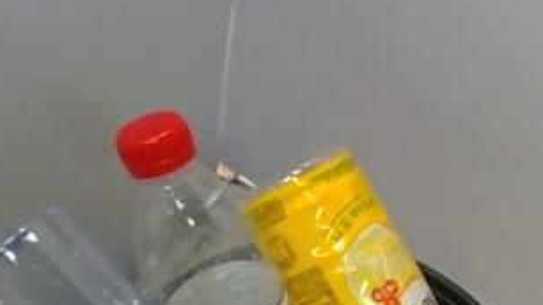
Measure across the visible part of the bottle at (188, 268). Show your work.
True size: about 5.9 cm
Opposite edges: (143, 294), (251, 233)
Size in pixels = sqrt((251 - 143)^2 + (294 - 233)^2) = 124 px
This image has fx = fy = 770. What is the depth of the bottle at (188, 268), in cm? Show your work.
Distance = focal length * true size / size in pixels = 770 * 5.9 / 124 = 36.6 cm
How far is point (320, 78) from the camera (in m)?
0.671
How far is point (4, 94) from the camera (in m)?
0.444
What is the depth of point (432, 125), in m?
0.647
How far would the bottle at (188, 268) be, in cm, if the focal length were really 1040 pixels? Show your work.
Distance = focal length * true size / size in pixels = 1040 * 5.9 / 124 = 49.5 cm
